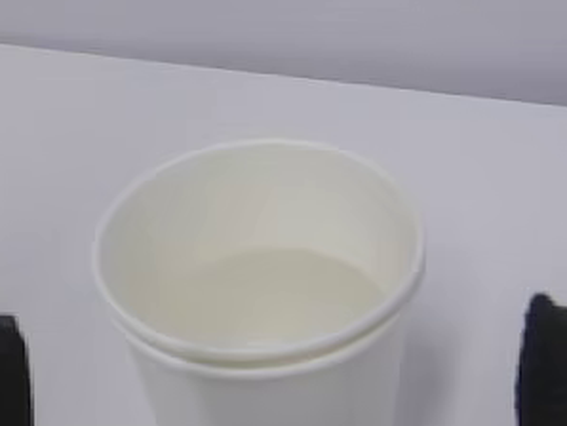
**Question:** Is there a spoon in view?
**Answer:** No, there is no spoon in view.

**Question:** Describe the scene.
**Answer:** White paper cups, one nested inside another, stand on a pale, plain surface. Their open top faces the camera and the inside looks empty. Dark gripper tips show at the left and right edges, and a greyish background lies beyond the surface.

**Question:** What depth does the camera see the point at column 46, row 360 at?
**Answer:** Approx. 305 mm.

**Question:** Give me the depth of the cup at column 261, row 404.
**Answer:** Approx. 192 mm.

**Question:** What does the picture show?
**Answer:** It shows a close view of stacked white paper cups on a pale surface between two dark gripper tips.

